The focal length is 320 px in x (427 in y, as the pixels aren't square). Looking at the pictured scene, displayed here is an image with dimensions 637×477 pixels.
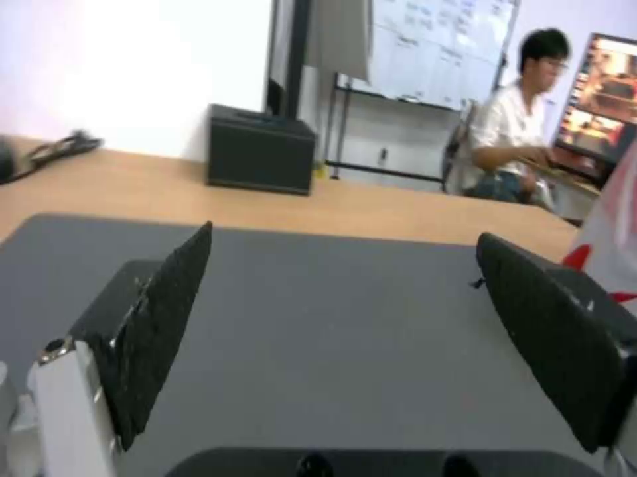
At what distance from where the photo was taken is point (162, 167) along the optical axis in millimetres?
621

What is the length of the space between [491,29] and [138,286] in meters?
3.514

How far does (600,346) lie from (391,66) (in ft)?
9.674

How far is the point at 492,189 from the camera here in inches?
76.63

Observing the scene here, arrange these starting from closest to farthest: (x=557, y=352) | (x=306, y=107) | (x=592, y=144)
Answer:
1. (x=557, y=352)
2. (x=592, y=144)
3. (x=306, y=107)

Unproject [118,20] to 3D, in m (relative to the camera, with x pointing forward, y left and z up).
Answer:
(0.580, 0.370, 0.303)

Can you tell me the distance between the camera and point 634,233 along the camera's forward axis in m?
0.396

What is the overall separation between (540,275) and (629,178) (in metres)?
0.447

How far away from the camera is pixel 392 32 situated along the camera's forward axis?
8.692ft

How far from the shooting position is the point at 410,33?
269.1 centimetres

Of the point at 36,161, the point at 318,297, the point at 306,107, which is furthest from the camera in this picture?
the point at 306,107

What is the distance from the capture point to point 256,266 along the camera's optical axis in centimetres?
41.5

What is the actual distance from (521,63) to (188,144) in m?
2.143

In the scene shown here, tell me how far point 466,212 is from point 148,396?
31.93 inches

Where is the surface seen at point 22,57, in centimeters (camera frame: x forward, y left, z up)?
(56.1, 52.8, 24.3)

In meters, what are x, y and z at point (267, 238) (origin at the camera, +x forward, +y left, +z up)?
(0.480, 0.077, 0.002)

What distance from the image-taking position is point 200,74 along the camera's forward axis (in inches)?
25.34

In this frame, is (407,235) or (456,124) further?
(456,124)

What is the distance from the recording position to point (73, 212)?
42.6 centimetres

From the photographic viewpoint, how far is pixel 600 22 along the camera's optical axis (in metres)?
3.105

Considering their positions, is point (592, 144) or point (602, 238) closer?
point (602, 238)

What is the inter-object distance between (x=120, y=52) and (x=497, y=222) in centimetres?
86.5

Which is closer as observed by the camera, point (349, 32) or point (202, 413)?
point (202, 413)
